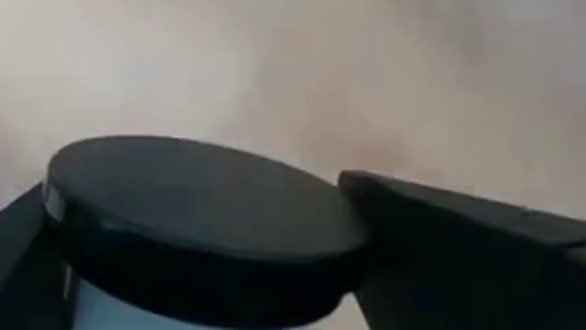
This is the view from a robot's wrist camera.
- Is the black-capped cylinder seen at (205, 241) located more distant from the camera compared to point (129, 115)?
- nope
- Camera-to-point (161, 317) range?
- about 7.6 cm
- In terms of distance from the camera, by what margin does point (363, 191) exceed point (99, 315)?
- about 2.1 cm
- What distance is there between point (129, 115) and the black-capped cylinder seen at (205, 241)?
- about 12.1 cm
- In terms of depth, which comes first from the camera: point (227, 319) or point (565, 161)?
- point (227, 319)
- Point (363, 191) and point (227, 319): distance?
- about 3.2 cm
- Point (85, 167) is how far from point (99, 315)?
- about 2.2 cm
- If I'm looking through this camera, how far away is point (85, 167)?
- about 9.0 cm
